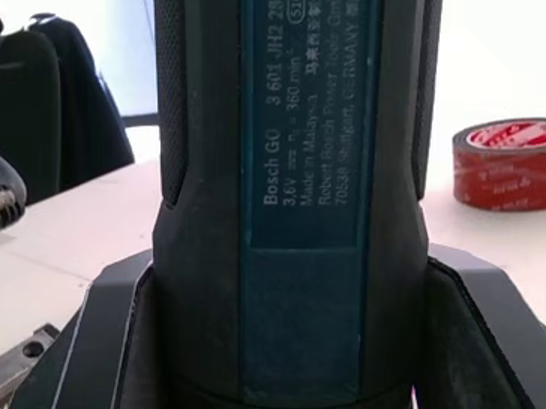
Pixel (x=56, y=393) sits 0.059 m from the camera.
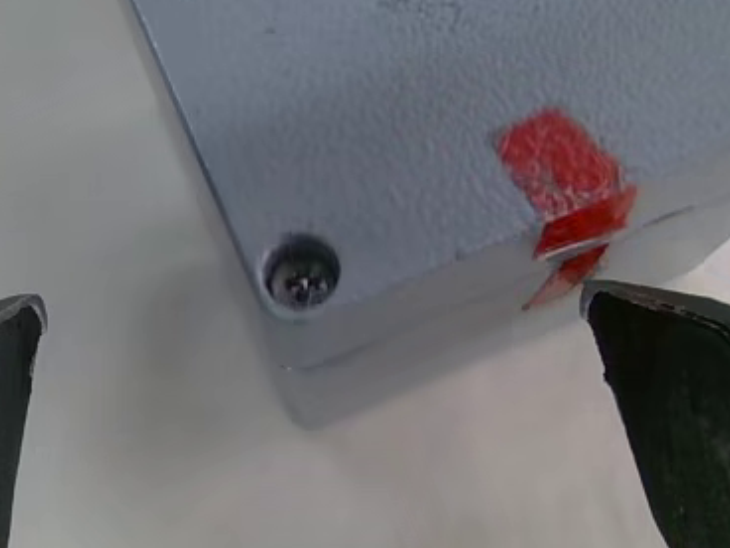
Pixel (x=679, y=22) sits 0.092 m from the camera.
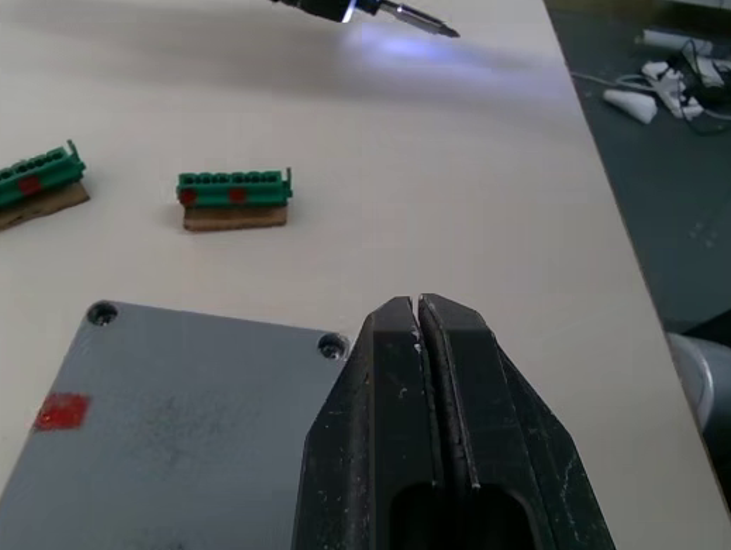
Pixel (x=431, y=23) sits 0.320 m from the camera.
